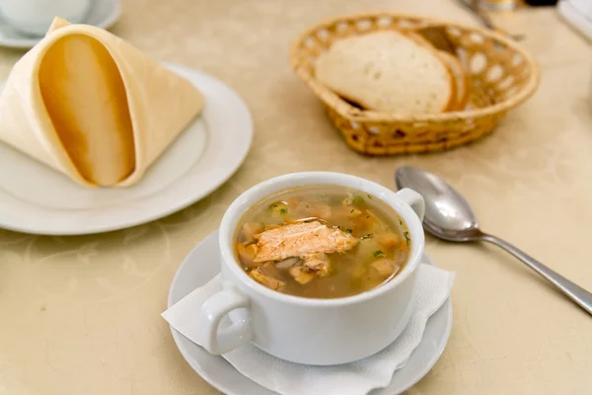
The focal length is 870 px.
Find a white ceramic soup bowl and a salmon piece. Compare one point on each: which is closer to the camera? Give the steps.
White ceramic soup bowl: pixel (310, 314), depth ≈ 46.4 cm
Salmon piece: pixel (301, 241), depth ≈ 51.2 cm
Comparison: 46.4 < 51.2
Closer: white ceramic soup bowl
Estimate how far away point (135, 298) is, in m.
0.563
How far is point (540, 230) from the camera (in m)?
0.632
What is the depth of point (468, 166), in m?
0.710
